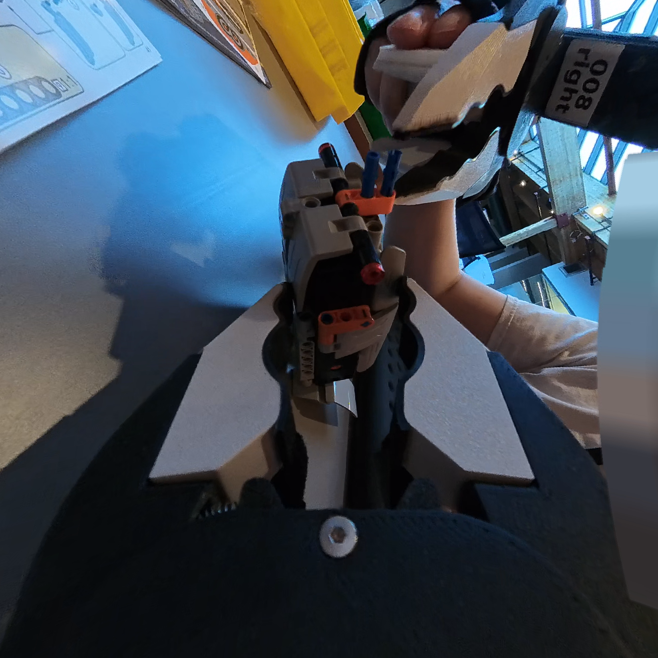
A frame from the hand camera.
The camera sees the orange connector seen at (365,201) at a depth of 12 centimeters.
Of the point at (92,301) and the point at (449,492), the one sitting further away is the point at (92,301).
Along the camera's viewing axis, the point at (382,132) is 83 centimeters out.
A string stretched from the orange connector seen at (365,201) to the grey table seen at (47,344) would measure 11 centimeters.
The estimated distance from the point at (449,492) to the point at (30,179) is 16 centimeters.
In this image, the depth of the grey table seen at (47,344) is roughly 10 centimeters.
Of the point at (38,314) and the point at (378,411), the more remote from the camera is the point at (378,411).
